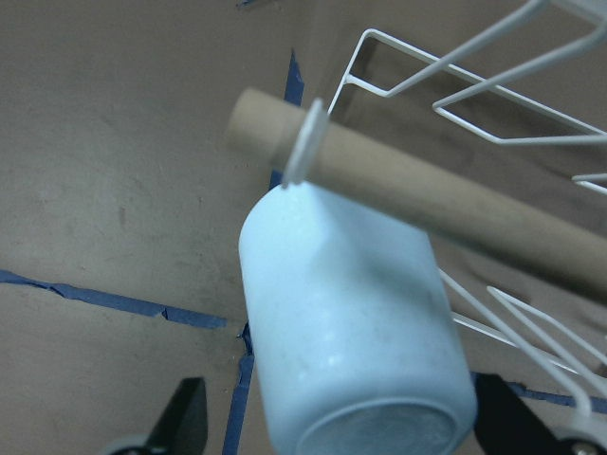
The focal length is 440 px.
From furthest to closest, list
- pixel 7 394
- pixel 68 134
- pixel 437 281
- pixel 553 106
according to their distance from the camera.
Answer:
pixel 7 394
pixel 68 134
pixel 553 106
pixel 437 281

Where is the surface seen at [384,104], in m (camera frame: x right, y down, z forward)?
(0.043, -0.068, 0.249)

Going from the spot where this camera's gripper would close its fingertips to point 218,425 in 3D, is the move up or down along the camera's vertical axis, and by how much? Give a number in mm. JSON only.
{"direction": "down", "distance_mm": 76}

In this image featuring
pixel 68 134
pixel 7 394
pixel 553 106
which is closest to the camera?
pixel 553 106

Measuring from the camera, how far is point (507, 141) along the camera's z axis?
24.9 centimetres

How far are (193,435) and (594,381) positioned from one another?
0.257 meters

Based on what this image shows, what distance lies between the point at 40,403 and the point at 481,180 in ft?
1.079

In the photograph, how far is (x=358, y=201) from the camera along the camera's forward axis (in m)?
0.089

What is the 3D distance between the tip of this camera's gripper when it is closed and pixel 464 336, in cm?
14.3

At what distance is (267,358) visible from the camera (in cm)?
12.4

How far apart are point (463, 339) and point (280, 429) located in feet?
0.630

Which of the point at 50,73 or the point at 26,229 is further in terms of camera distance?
the point at 26,229

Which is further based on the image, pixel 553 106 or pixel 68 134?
pixel 68 134

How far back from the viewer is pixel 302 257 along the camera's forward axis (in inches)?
5.20

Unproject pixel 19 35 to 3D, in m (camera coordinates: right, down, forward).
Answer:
(-0.171, -0.112, 0.258)

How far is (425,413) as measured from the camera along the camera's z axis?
0.110m

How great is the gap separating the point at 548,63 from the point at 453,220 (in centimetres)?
20.6

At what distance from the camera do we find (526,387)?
277 millimetres

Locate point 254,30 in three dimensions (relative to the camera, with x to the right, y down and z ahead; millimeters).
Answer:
(-31, -110, 248)

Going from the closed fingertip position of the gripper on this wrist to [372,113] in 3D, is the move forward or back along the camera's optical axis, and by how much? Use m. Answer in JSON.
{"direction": "forward", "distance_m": 0.091}

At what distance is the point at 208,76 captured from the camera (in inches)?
10.02

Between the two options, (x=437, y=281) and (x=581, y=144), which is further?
(x=581, y=144)

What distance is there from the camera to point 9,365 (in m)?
0.300

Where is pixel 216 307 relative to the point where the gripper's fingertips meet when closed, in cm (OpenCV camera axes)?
(-7.0, -0.7, 12.2)

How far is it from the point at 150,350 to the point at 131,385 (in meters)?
0.030

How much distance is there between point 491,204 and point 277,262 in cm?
7.0

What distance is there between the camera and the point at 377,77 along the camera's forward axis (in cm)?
24.6
